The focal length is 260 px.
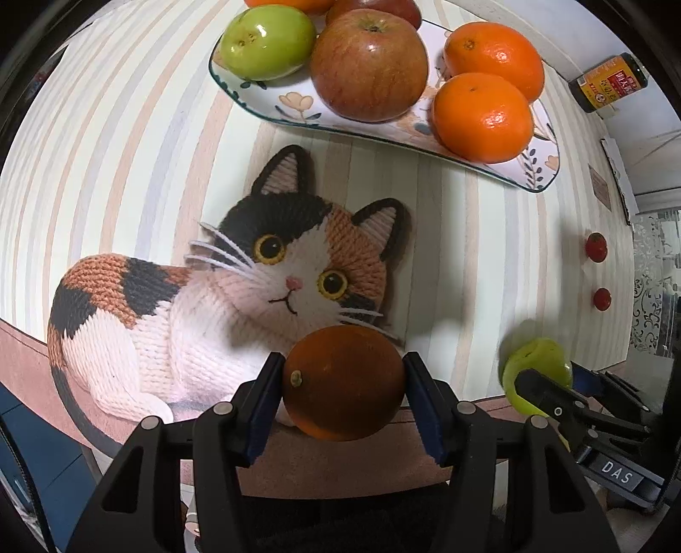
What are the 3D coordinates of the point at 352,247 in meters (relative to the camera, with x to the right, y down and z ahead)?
(0.006, -0.023, 0.144)

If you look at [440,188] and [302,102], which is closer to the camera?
[302,102]

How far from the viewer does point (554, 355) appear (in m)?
0.125

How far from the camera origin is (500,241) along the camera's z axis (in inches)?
6.45

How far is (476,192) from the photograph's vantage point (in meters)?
0.159

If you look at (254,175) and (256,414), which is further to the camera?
(254,175)

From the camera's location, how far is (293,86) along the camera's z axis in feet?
0.417

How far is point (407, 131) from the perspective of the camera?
138 mm

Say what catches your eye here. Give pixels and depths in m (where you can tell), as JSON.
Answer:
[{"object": "knitted cat mat", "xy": [221, 297], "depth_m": 0.132}, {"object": "green apple", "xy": [267, 43]}, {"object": "dark orange fruit", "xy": [342, 383], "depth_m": 0.086}, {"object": "red apple", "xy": [367, 64]}, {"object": "dark sauce bottle", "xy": [608, 83]}, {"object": "floral plate", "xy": [297, 104], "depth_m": 0.126}]

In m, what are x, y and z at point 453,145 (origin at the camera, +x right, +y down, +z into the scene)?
(0.064, -0.082, 0.124)

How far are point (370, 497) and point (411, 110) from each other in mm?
281

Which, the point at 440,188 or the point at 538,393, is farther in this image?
the point at 440,188

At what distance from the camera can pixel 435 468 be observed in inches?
6.29

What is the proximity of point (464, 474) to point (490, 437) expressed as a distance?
1.7cm

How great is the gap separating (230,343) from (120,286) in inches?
3.26

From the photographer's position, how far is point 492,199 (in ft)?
0.532

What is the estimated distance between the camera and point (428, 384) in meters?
0.083

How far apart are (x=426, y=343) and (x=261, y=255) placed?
0.360 ft
